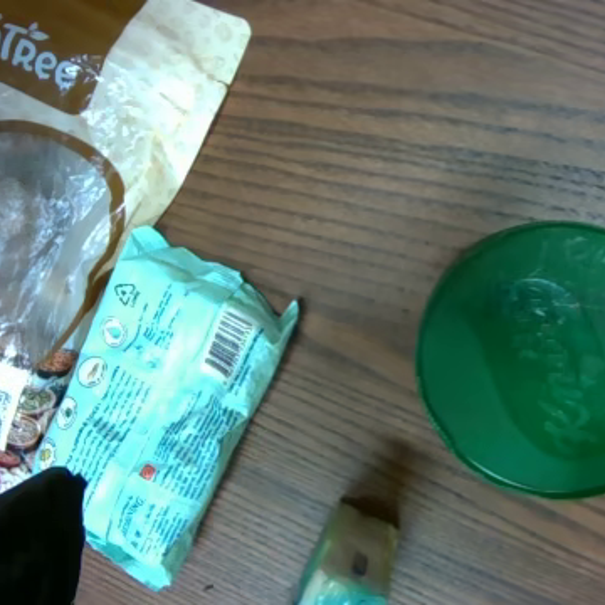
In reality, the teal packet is 7 centimetres wide.
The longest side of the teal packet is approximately 12 centimetres.
